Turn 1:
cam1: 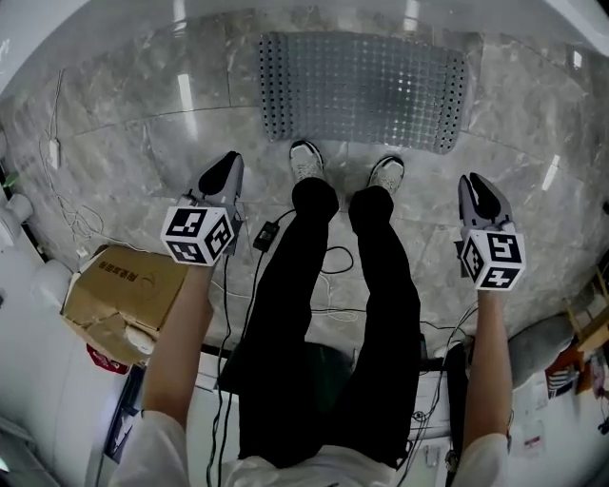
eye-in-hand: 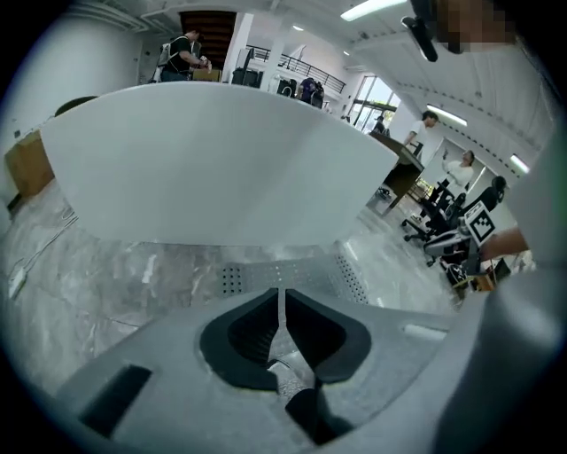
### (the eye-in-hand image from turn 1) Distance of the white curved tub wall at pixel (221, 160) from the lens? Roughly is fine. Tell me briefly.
305mm, roughly.

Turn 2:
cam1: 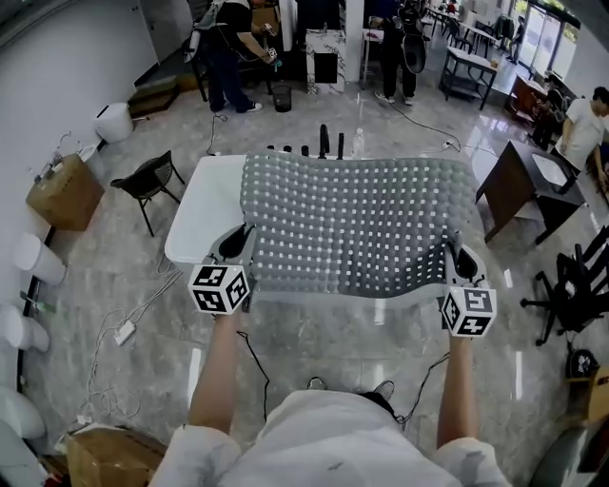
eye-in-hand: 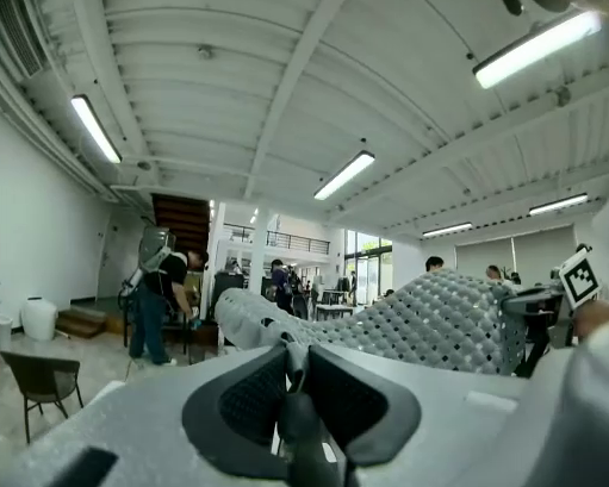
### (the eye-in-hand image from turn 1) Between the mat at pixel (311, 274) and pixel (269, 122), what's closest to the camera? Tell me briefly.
Pixel (269, 122), it seems.

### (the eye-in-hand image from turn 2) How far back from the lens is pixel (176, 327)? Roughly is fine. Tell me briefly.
It's roughly 2332mm from the lens.

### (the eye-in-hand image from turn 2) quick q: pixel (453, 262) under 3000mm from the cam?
No.

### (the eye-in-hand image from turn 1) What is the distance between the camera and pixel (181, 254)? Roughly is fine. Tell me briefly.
I'd estimate 469mm.

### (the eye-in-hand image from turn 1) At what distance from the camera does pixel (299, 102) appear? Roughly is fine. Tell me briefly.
Close to 242mm.

